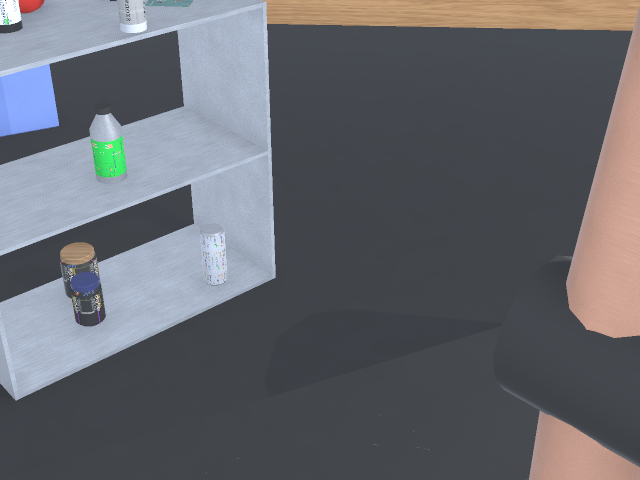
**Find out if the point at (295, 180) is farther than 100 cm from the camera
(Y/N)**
Y

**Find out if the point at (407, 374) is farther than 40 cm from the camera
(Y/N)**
Y

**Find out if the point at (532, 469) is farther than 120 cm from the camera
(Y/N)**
N

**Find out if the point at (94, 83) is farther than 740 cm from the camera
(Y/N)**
N

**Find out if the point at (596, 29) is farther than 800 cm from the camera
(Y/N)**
N

